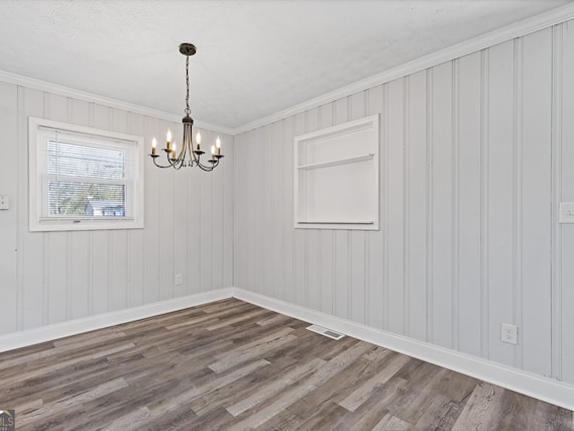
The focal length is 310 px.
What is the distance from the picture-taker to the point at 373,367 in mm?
2448

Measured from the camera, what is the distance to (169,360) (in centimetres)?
250

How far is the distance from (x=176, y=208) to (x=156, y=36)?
2113 mm

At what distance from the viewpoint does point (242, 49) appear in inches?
94.1

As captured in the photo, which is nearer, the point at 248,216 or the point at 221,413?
the point at 221,413

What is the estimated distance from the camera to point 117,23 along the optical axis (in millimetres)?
2014

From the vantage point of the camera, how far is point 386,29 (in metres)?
2.20

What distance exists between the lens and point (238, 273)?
4444mm

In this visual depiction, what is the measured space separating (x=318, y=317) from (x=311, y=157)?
1814 mm

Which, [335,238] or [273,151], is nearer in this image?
[335,238]

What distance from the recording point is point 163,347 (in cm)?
275

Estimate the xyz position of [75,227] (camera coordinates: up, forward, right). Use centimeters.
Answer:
(-12, 302, -217)

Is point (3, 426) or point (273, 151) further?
point (273, 151)

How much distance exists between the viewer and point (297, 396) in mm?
2057

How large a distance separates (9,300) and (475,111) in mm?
4229

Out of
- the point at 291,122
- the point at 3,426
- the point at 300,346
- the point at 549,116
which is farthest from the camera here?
the point at 291,122

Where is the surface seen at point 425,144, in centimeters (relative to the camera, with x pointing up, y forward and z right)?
(59, 262, 115)

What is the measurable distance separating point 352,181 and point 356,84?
0.94 m

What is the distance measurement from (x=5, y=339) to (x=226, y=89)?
3.10 meters

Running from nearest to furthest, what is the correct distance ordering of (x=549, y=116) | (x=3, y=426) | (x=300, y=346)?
1. (x=3, y=426)
2. (x=549, y=116)
3. (x=300, y=346)

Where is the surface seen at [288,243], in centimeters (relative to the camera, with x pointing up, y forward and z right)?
(-35, 378, 1)

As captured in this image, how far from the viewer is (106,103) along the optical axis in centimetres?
323

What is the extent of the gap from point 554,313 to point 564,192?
782 mm
